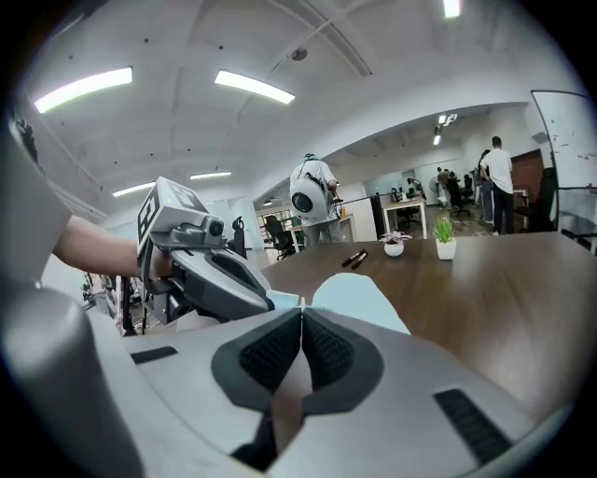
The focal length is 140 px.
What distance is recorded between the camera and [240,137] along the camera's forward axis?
3.291 metres

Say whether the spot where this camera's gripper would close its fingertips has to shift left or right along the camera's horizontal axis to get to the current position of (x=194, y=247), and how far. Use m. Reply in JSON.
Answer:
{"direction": "left", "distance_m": 0.106}

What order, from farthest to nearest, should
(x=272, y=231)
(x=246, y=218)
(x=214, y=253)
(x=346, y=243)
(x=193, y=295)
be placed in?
(x=246, y=218), (x=272, y=231), (x=346, y=243), (x=214, y=253), (x=193, y=295)

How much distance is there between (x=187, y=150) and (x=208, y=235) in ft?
15.872

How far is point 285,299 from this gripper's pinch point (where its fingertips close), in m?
0.013

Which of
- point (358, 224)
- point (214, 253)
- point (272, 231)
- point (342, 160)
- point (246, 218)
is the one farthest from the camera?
point (246, 218)

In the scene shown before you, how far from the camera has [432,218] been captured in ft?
10.403

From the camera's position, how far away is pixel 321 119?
2.526 m

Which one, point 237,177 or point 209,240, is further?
point 237,177

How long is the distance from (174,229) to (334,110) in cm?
352.7

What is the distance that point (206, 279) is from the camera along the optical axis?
96 mm

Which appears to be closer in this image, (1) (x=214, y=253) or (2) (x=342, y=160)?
(1) (x=214, y=253)

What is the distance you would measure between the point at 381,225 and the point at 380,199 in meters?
0.511

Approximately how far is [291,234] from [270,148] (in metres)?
2.798

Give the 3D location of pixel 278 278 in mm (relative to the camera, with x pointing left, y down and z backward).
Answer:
(89, 143, -506)

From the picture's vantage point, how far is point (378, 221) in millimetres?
2526

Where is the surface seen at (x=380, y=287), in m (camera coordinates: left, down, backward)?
(-0.177, 0.107, -0.290)

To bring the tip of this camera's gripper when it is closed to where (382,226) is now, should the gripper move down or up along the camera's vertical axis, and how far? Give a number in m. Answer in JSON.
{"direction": "up", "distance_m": 0.321}

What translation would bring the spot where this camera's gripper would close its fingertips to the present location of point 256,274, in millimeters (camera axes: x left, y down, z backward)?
(45, -15, -45)

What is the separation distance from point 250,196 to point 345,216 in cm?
405.3

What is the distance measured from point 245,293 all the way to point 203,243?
9.0cm

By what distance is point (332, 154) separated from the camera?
9.032 ft

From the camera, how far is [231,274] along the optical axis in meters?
0.120

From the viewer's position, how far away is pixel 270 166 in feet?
13.166

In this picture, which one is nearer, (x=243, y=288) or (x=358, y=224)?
(x=243, y=288)

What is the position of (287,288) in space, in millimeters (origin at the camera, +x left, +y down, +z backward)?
(45, 147, -417)

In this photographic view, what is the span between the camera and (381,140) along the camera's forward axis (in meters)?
3.611
